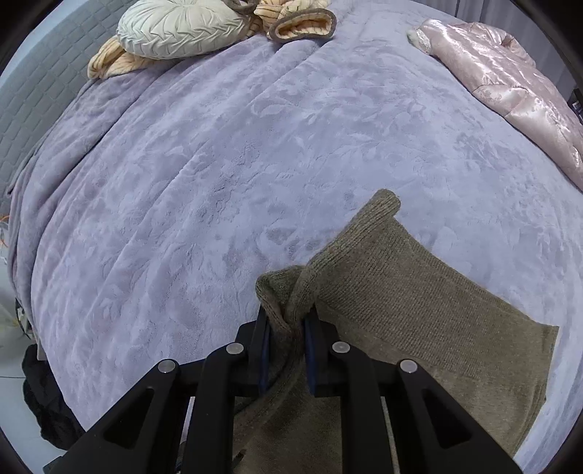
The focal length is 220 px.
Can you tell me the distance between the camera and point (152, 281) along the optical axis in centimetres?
20.5

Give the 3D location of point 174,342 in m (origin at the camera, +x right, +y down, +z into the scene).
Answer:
(-0.109, 0.093, 0.189)

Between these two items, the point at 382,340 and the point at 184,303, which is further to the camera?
the point at 184,303

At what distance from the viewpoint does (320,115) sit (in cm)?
22.5

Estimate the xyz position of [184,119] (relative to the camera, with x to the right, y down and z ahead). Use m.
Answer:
(-0.154, -0.198, 0.279)

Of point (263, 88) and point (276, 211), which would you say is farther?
point (263, 88)

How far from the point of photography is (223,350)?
0.076 meters

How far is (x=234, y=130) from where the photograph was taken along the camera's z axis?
8.96 inches

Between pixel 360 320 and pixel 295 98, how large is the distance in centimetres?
25.8

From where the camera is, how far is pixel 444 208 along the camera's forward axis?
17.2 centimetres

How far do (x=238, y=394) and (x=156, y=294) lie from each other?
178mm

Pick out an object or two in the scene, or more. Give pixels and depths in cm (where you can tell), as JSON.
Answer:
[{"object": "pink satin garment", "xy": [510, 84]}, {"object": "bedspread", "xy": [218, 182], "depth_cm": 21.6}, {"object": "grey headboard", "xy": [36, 91]}]

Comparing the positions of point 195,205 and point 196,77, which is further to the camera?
point 196,77

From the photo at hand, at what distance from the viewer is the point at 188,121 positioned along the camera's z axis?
27.5 cm

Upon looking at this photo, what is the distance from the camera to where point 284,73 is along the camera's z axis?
25.4 centimetres

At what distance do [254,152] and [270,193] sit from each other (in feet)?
0.176

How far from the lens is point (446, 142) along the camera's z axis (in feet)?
0.612

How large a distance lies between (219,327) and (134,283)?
11.6 centimetres
